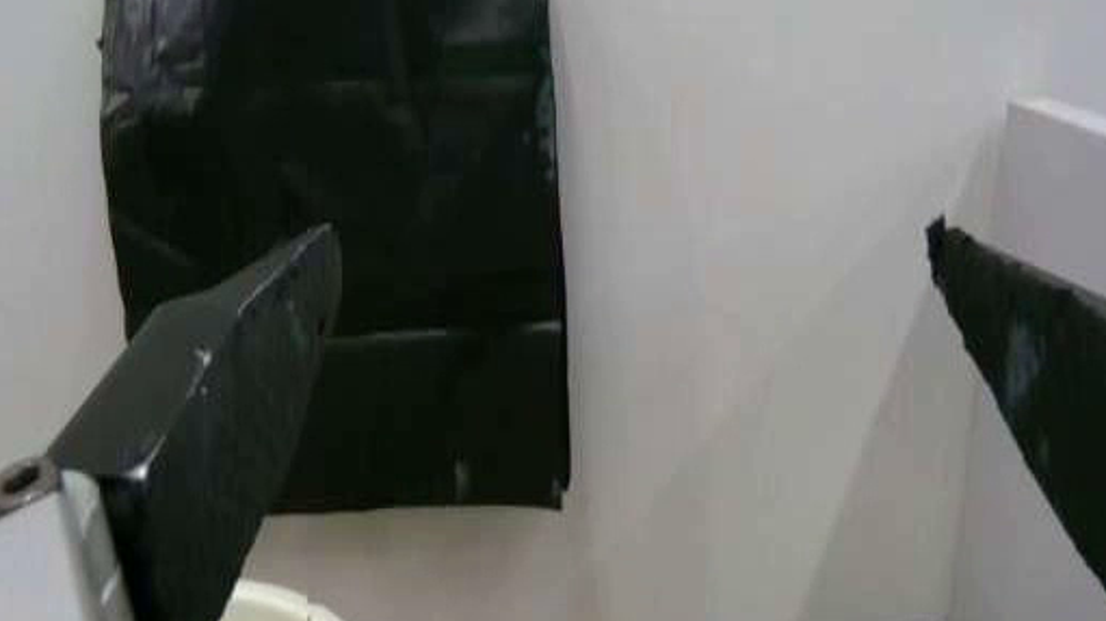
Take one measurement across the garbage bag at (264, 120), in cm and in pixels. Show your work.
True size ≈ 30.4 cm
Edge pixels: (103, 129), (552, 105)
Size in the image = √((552 − 103)² + (129 − 105)²) = 450 px
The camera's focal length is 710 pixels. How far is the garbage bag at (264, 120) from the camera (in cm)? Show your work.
Distance = focal length × true size ÷ size in the image = 710 × 30.4 ÷ 450 = 48.0 cm
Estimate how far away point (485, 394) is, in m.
0.537
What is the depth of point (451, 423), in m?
0.543
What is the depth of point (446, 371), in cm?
53.0
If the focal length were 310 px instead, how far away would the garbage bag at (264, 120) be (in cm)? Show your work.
Distance = focal length × true size ÷ size in the image = 310 × 30.4 ÷ 450 = 20.9 cm
